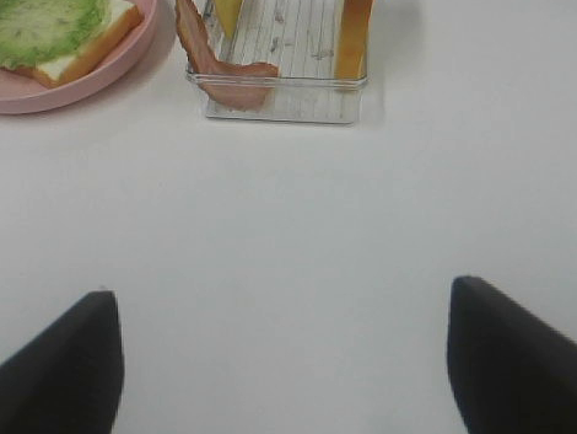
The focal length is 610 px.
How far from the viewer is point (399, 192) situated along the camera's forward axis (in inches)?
16.92

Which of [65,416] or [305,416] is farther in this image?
[305,416]

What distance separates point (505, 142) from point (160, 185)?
0.254 m

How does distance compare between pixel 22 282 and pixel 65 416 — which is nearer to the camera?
pixel 65 416

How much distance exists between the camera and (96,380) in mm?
106

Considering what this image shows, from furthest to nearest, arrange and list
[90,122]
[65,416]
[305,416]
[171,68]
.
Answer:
[171,68], [90,122], [305,416], [65,416]

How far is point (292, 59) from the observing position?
0.512 m

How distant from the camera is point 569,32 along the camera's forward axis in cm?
52.1

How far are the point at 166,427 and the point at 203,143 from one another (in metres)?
0.205

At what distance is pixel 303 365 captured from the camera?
0.361 meters

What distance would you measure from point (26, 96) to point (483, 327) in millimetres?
430

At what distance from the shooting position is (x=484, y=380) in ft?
0.351

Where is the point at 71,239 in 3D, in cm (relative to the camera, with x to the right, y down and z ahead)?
(-14.6, 1.5, 41.5)

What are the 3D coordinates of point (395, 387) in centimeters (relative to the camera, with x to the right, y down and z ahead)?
(5.9, 9.4, 35.3)

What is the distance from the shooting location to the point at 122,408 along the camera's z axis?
0.351 meters

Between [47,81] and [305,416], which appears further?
[47,81]

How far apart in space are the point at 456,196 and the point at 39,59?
33.8 cm

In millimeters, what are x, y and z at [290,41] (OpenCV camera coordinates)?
(2, -153, 526)

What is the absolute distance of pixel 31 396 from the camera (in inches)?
3.23

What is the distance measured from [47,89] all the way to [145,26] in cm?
9.4

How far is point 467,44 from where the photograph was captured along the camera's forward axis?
20.32 inches

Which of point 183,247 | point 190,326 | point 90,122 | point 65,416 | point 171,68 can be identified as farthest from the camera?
point 171,68

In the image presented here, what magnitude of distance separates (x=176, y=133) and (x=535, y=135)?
26.9 cm
